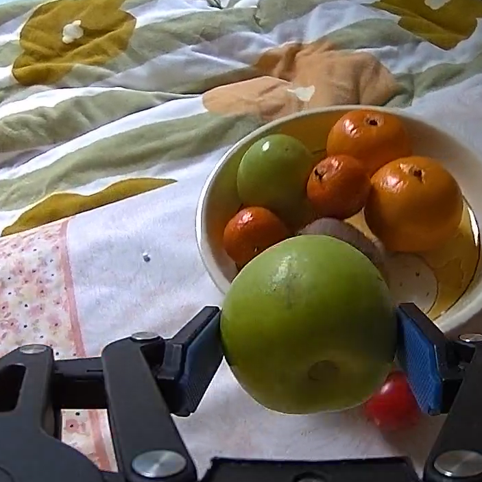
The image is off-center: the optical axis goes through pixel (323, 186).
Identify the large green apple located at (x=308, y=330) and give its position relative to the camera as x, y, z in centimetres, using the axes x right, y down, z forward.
[0.0, 3.1, 12.3]
